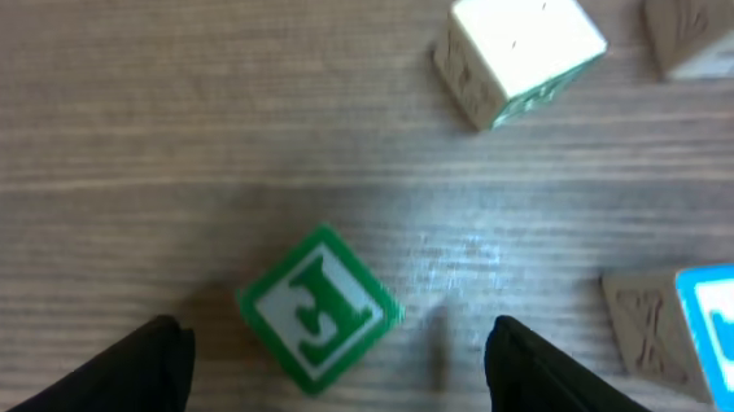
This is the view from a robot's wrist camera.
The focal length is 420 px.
> What 3D move, in the hand's own frame, puts the fingertips on the green-faced cube seen at 318,307?
0.0in to the left, 0.1in up, 0.3in forward
> How far should the hand move laterally to line up with the blue-faced cube seen at 673,306?
[1] 3.2in to the right [2] 3.2in to the left
1
> What's the camera's distance to the blue-faced cube seen at 673,306?
[1] 1.7in [2] 2.5in [3] 3.8in [4] 5.7in
3
> Approach-axis distance from fingertips to the cream cube seen at 690,4, please.
[1] 1.2in [2] 2.5in [3] 10.8in [4] 5.2in
2
